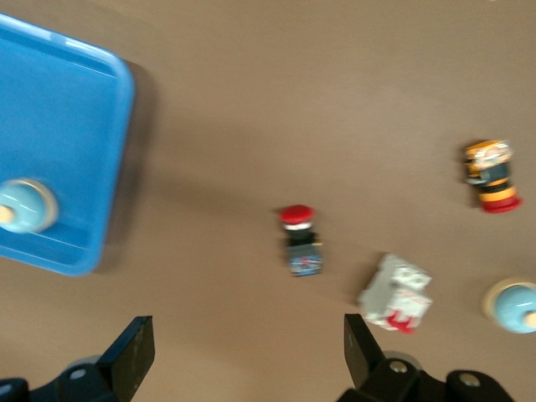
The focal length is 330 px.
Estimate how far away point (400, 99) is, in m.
0.35
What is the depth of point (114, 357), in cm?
11.4
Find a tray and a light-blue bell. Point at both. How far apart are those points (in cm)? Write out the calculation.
Tray: at (68, 90), depth ≈ 35.7 cm
Light-blue bell: at (28, 205), depth ≈ 36.4 cm
Difference across the image ≈ 13.8 cm
Depth difference = 36.4 - 35.7 = 0.7 cm
Straight-line distance = √(difference across the image² + depth difference²) = √(13.8² + 0.7²) = 13.8 cm
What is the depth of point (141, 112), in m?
0.36
